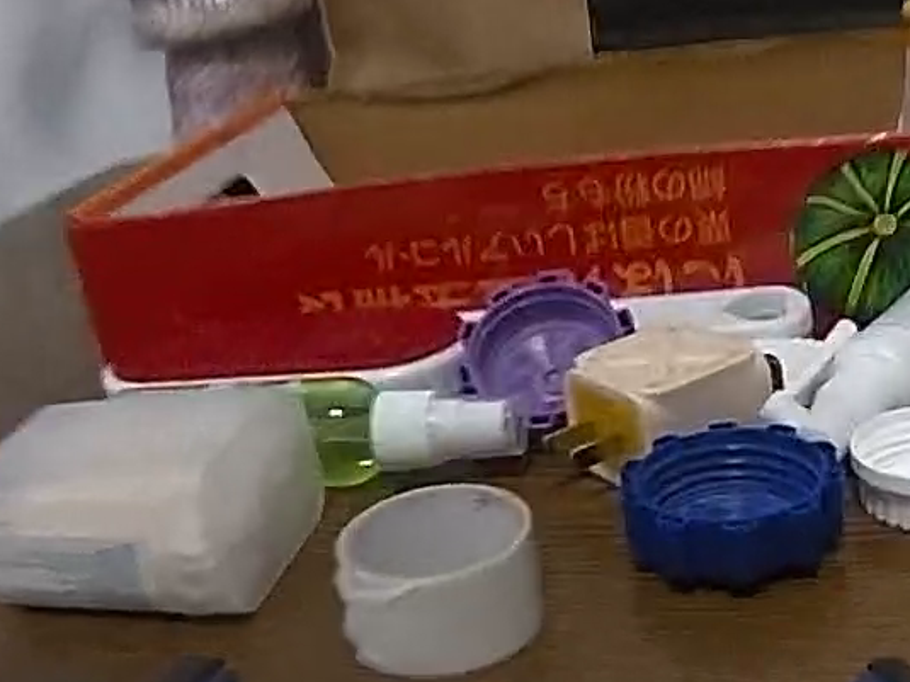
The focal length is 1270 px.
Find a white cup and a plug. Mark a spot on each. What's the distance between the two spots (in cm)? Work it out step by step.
White cup: at (439, 574), depth ≈ 27.3 cm
Plug: at (655, 398), depth ≈ 32.7 cm
Offset in the image plane ≈ 6.3 cm
Depth offset = 32.7 − 27.3 = 5.4 cm
Total distance = √(offset in the image plane² + depth offset²) = √(6.3² + 5.4²) = 8.3 cm
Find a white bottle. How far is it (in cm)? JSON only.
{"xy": [905, 344], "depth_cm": 35.1}
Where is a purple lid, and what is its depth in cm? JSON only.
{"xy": [536, 352], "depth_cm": 38.6}
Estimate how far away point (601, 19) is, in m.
0.771
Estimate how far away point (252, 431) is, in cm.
32.6
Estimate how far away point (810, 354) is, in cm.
37.4
